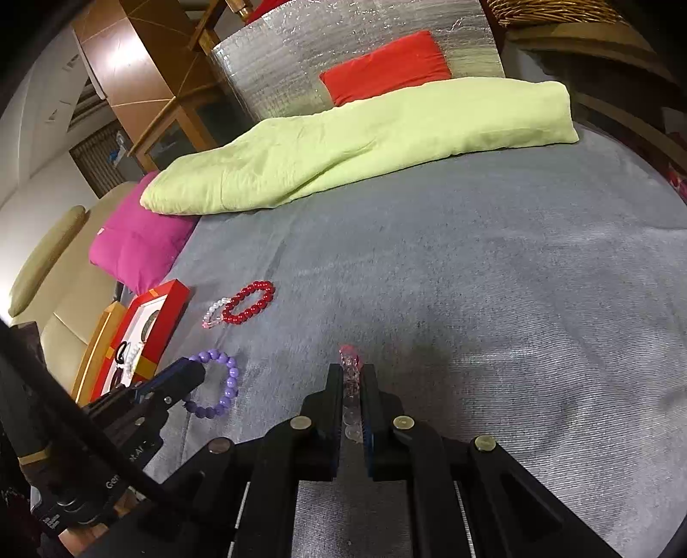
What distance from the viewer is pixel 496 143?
0.917 ft

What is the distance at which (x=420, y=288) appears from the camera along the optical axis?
196 mm

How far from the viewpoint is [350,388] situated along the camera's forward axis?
0.396ft

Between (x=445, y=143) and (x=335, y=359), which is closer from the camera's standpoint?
(x=335, y=359)

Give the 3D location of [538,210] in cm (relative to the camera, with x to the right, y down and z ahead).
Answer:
(18.5, -9.0, 19.7)

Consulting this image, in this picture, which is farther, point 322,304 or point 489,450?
point 322,304

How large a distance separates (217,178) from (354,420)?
1.625ft

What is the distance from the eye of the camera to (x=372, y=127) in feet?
1.167

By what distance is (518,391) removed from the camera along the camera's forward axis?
120 millimetres

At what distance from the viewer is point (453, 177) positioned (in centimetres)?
28.2

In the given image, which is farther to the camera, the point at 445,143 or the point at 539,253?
the point at 445,143

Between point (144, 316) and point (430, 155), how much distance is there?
58.4cm

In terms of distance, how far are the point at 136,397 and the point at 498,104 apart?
52.1cm

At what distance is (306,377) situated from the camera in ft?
0.614

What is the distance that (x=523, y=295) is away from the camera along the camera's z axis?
0.508 feet

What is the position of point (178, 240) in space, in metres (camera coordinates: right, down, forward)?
(-0.410, -0.150, 0.531)

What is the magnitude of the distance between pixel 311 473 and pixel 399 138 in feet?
1.341

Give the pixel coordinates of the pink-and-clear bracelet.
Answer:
(350, 377)
